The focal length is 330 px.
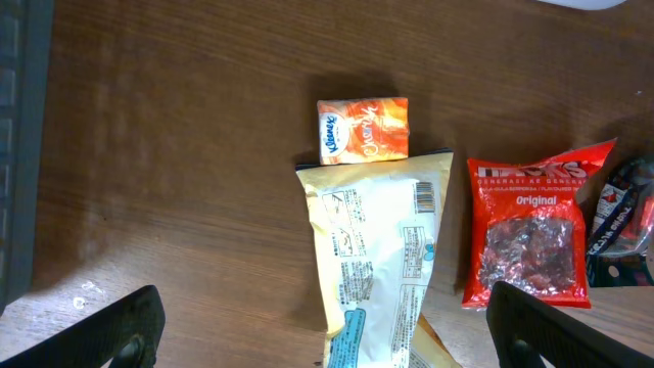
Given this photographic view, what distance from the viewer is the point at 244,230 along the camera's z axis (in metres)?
0.32

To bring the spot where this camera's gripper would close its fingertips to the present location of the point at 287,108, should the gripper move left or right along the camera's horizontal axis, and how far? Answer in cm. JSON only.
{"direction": "left", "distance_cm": 3.5}

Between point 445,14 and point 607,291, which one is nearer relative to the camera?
point 445,14

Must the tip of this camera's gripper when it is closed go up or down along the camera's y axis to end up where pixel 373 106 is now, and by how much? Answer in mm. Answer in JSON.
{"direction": "up", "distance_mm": 96}

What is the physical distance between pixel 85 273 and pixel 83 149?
12.2 cm

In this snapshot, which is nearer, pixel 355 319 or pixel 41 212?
pixel 355 319

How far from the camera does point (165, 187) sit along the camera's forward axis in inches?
12.15

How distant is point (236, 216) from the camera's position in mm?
313

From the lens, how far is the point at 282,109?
0.974ft

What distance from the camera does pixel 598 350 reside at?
0.06 meters

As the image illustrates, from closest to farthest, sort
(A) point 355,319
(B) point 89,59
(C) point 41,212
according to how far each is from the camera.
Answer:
(A) point 355,319 < (B) point 89,59 < (C) point 41,212

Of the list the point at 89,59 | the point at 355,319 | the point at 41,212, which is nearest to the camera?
the point at 355,319

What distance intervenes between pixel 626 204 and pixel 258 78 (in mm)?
346

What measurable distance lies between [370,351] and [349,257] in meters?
0.07

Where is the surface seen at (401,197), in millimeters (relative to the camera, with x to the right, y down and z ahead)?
(59, 11, 269)

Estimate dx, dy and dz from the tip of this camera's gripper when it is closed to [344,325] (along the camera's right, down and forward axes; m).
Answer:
(0.015, 0.081, 0.174)

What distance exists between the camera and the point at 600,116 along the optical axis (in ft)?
0.98

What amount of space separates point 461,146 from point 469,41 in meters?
0.09

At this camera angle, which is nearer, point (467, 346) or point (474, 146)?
point (474, 146)

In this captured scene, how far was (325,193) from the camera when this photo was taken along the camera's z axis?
28.3 centimetres

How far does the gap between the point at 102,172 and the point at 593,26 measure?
18.05 inches

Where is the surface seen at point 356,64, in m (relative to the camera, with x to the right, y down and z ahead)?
(0.025, -0.105, 0.291)

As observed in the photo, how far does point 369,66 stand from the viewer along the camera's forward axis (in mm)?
291

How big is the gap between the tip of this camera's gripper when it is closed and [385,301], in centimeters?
18.3

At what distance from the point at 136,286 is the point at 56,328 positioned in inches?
3.81

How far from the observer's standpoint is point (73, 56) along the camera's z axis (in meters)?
0.29

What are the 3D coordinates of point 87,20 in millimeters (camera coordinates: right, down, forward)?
(-208, -142, 284)
